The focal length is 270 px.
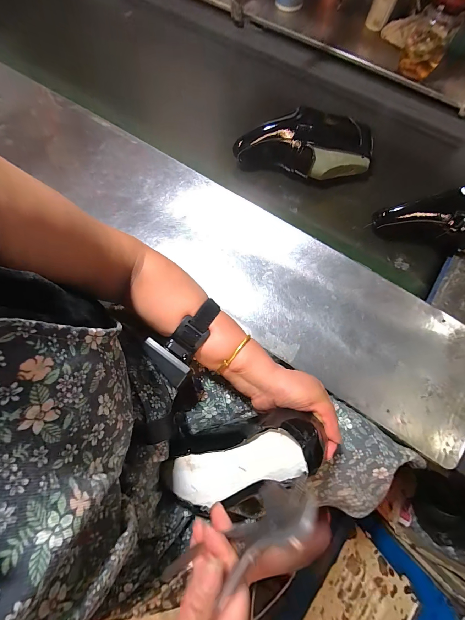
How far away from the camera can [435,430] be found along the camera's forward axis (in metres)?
0.420

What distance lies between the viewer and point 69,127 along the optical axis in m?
0.607

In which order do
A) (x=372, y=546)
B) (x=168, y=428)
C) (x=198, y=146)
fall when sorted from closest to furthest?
(x=168, y=428) < (x=372, y=546) < (x=198, y=146)

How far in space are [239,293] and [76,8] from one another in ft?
3.155

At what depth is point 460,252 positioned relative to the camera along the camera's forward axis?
0.497 meters

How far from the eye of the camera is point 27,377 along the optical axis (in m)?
0.159

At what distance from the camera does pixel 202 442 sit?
351 mm

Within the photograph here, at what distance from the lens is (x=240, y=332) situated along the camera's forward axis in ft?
1.086

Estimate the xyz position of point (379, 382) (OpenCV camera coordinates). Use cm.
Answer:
(23.8, 11.8, 44.1)

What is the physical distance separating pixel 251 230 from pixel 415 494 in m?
0.820

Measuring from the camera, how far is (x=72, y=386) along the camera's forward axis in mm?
189

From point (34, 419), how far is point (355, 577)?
92.8 cm

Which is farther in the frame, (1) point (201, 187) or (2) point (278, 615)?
(2) point (278, 615)

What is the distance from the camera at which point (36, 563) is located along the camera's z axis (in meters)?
0.147

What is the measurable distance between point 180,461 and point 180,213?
42.3cm

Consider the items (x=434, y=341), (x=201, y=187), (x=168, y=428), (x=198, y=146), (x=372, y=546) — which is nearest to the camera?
(x=168, y=428)

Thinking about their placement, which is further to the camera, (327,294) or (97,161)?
(97,161)

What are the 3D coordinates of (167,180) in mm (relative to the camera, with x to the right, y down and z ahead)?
(-130, -256, 538)

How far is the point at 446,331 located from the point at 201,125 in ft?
3.590

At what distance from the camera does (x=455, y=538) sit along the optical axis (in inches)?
28.05

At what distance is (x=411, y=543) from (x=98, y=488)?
2.868 feet

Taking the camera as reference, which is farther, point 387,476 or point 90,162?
point 90,162

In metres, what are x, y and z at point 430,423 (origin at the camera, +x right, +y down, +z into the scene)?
(0.308, 0.176, 0.423)
